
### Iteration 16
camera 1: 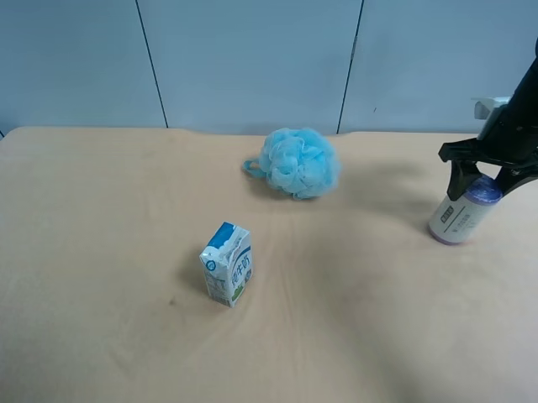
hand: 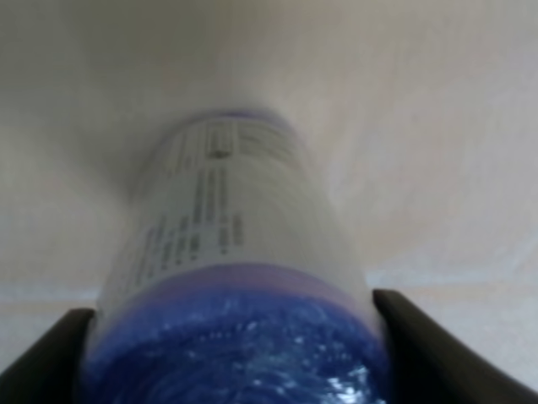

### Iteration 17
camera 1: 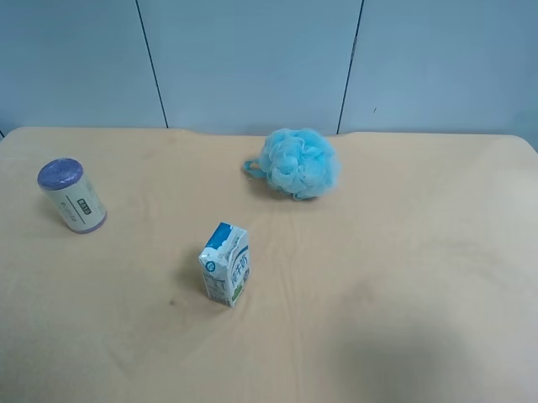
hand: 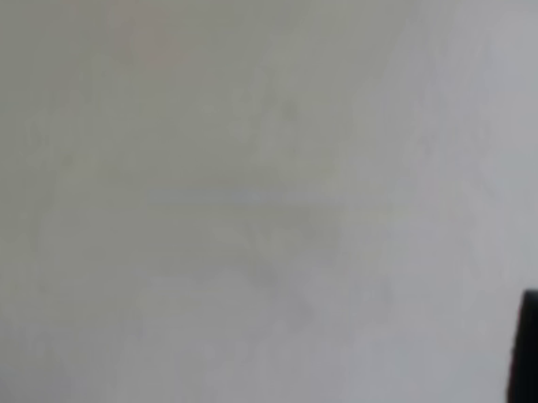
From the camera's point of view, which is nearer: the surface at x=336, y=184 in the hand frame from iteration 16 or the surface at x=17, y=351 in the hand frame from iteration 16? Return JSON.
{"answer": "surface at x=336, y=184 in the hand frame from iteration 16"}
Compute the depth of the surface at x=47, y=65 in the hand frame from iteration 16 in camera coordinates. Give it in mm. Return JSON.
{"answer_mm": 185}
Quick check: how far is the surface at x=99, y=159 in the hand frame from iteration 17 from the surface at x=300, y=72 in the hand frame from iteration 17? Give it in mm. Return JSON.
{"answer_mm": 129}
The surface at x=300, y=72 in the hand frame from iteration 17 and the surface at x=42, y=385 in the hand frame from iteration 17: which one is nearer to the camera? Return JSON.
{"answer": "surface at x=42, y=385 in the hand frame from iteration 17"}
